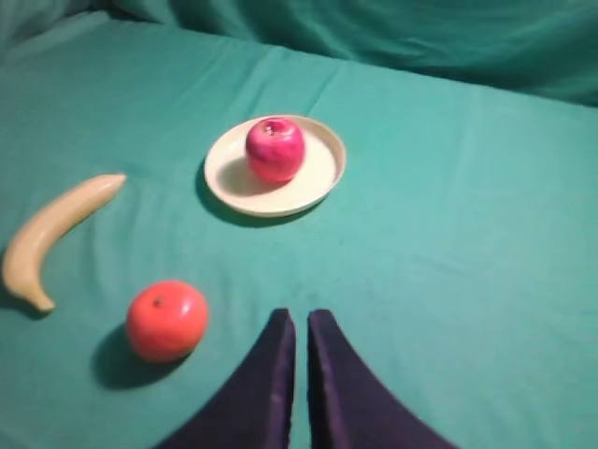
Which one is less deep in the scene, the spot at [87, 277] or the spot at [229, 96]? The spot at [87, 277].
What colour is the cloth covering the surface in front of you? Green, slightly teal
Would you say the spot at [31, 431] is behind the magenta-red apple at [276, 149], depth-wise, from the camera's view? Nope.
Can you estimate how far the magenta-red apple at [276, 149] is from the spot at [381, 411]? 19.3 in.
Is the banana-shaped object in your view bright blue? No, it's pale yellow-beige.
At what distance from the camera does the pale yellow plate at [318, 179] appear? 24.2 in.
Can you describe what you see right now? I see a pale plate with a round pinkish-red fruit on it, a red apple-like fruit and a banana-shaped object on a green surface, with my dark gripper fingers at the bottom.
